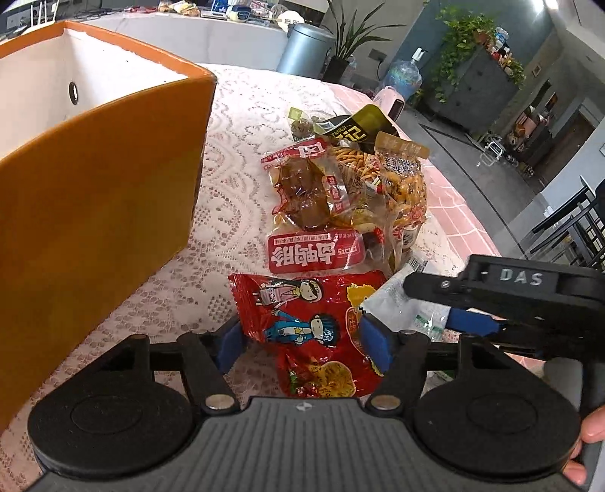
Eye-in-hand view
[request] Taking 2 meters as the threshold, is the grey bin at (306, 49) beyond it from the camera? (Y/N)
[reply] N
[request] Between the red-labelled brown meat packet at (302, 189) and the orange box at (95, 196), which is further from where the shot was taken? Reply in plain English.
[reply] As for the orange box at (95, 196) and the red-labelled brown meat packet at (302, 189), the farther away is the red-labelled brown meat packet.
